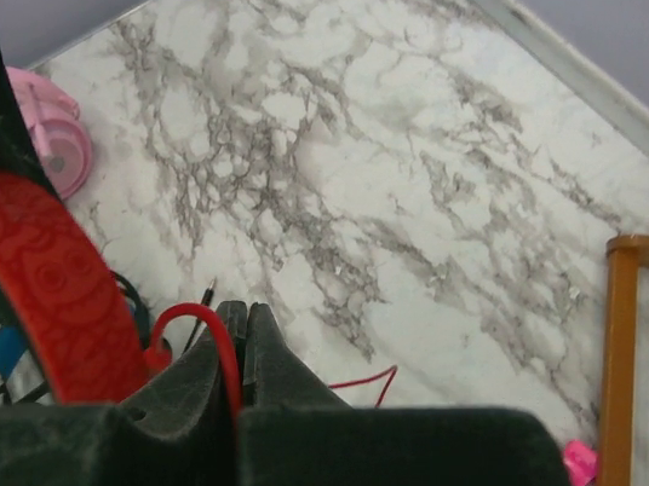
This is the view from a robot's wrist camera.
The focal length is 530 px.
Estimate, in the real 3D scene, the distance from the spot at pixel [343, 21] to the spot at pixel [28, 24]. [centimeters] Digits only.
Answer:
41.3
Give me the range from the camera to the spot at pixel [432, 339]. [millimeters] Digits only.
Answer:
473
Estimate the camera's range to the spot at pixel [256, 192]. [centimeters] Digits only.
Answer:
54.8
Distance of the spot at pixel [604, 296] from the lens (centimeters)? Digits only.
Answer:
47.7
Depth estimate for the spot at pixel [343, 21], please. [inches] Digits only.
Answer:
24.9
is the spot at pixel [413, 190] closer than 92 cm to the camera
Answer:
yes
